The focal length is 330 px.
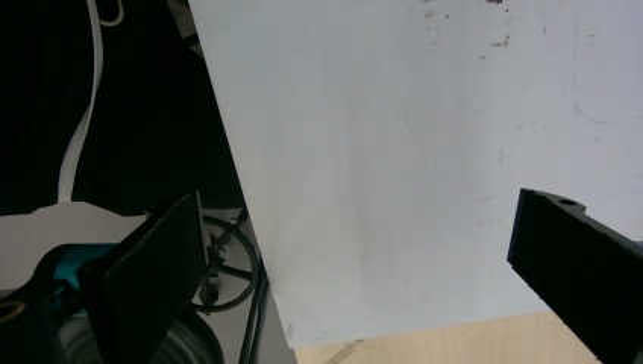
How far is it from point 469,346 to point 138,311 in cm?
41.8

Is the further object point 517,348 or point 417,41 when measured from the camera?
point 517,348

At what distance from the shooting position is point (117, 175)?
40.2 centimetres

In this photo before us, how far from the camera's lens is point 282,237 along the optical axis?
31.7cm

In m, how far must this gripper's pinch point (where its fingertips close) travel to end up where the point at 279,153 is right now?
0.186

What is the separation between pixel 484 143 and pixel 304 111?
159 mm

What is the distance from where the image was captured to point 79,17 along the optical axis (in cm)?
30.6

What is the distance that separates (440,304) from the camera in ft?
1.117

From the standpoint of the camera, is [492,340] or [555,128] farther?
[492,340]

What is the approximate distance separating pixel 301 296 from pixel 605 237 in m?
0.301

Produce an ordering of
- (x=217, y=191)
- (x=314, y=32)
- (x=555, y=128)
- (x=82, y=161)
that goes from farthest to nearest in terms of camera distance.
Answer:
(x=217, y=191), (x=82, y=161), (x=555, y=128), (x=314, y=32)

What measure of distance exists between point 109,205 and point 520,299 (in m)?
0.508

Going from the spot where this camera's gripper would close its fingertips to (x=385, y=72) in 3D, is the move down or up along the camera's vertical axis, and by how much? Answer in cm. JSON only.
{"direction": "up", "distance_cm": 9.5}

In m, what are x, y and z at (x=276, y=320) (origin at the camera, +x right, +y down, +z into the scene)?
(-0.157, 0.496, 1.171)

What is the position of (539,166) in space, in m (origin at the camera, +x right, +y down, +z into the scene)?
(0.195, -0.014, 0.292)

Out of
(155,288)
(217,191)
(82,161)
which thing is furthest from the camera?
(217,191)

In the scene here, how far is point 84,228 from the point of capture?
3.632 ft

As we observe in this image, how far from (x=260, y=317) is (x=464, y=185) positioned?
0.230 meters

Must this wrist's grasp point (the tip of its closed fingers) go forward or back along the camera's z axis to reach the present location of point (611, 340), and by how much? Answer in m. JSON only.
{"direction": "back", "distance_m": 0.043}

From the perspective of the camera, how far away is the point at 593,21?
255 mm

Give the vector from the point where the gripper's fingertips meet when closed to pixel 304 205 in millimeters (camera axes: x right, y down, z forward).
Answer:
(-24, 16, 193)

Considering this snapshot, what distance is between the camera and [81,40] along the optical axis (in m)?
0.310

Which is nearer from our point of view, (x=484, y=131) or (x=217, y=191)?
(x=484, y=131)

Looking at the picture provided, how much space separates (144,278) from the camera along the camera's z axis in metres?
0.069

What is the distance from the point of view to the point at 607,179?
29.6 cm

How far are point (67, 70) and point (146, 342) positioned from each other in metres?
0.343

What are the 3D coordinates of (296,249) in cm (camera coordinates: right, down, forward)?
(-2.4, 6.6, 32.1)
